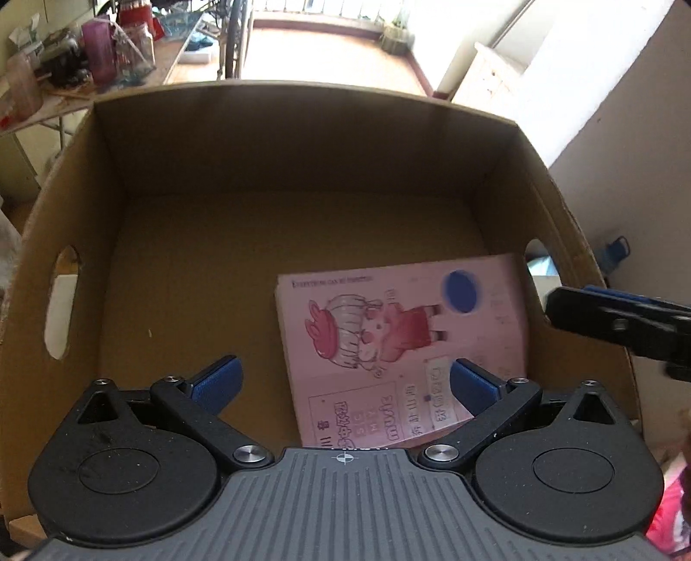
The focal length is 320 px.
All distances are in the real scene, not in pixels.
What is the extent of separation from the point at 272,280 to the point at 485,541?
210 mm

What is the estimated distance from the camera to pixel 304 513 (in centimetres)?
4.7

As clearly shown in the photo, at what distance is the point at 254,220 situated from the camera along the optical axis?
247 mm

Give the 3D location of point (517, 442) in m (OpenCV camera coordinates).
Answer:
(0.040, 0.034, 0.065)

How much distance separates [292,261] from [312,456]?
0.621 ft

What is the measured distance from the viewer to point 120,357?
17.9 cm

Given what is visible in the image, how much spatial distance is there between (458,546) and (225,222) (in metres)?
0.25

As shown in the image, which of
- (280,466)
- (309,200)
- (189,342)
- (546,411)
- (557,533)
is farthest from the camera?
(309,200)

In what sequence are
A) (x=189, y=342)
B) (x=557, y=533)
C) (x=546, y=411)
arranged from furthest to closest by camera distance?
(x=189, y=342) → (x=546, y=411) → (x=557, y=533)

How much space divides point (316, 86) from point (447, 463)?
230 millimetres

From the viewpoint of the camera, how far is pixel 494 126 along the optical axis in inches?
9.55

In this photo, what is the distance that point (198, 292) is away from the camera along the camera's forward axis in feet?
0.69

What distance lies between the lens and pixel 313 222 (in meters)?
0.26

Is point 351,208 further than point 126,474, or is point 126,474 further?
point 351,208

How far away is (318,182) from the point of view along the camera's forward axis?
0.27m

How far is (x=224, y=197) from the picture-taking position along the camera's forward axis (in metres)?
0.25

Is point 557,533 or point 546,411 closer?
point 557,533

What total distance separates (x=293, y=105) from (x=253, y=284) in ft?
0.43

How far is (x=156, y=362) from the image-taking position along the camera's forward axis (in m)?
0.18

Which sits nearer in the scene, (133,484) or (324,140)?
(133,484)

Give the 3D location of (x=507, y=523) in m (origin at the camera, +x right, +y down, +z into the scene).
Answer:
(0.029, 0.041, 0.045)

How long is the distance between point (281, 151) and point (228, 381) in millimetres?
187

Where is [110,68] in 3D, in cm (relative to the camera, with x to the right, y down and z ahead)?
(-47.7, -46.7, 40.1)
